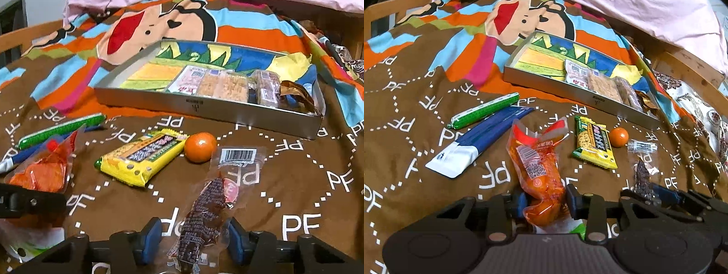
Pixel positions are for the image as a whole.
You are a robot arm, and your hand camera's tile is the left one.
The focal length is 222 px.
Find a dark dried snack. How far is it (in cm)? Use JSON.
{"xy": [208, 211], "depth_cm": 14.1}
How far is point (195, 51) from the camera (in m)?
0.457
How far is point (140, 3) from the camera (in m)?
0.594
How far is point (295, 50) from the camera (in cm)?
43.9
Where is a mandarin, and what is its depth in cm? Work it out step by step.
Location: (200, 147)
Opposite edges: (183, 148), (216, 148)
Size in the image = 216 - 183 = 33 px
True size ≈ 3.2 cm
Distance from the camera = focal length · true size / size in the image = 222 · 3.2 / 33 = 21.5 cm
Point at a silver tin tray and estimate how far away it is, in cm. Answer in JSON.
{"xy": [191, 109], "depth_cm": 29.2}
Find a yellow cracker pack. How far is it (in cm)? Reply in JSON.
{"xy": [143, 154], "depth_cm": 20.3}
